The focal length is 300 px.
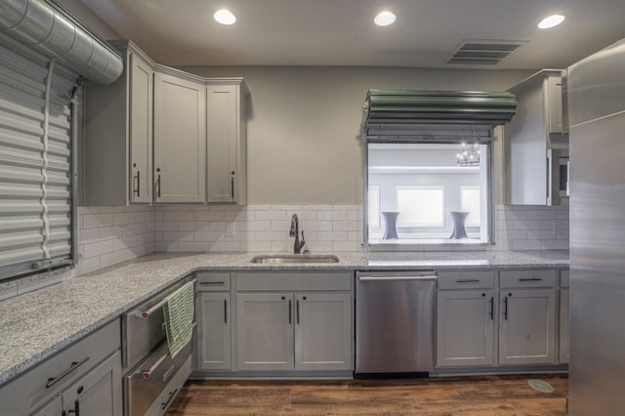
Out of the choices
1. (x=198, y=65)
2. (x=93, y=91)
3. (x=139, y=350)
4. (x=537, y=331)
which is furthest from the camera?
(x=198, y=65)

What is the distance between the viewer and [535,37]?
240cm

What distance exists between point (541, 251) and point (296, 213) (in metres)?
2.41

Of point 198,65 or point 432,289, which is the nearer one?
point 432,289

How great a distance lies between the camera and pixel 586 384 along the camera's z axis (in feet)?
4.66

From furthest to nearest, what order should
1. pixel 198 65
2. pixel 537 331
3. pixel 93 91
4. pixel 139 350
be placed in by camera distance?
pixel 198 65 → pixel 537 331 → pixel 93 91 → pixel 139 350

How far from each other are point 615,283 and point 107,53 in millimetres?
2847

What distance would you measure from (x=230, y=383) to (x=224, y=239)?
1.22m

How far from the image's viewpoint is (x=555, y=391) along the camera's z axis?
7.23 ft

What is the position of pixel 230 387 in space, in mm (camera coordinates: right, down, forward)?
(-615, 1352, 2254)

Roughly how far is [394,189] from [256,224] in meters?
1.52

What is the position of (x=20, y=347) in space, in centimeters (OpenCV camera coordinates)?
(-99, 47, 101)

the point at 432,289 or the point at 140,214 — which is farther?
the point at 140,214

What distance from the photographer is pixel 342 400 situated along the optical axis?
2.10 meters

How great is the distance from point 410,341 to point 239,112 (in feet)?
7.57

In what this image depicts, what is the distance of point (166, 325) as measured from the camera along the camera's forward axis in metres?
1.74

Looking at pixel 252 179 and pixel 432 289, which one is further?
pixel 252 179

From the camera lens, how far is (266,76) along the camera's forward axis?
2.89 m

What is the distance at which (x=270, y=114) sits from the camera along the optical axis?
9.50 feet

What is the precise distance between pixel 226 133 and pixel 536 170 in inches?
105

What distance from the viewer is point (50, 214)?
1697mm

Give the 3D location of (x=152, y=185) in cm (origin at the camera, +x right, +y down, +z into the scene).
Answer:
(-122, -17, 228)

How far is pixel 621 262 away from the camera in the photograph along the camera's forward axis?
124 cm
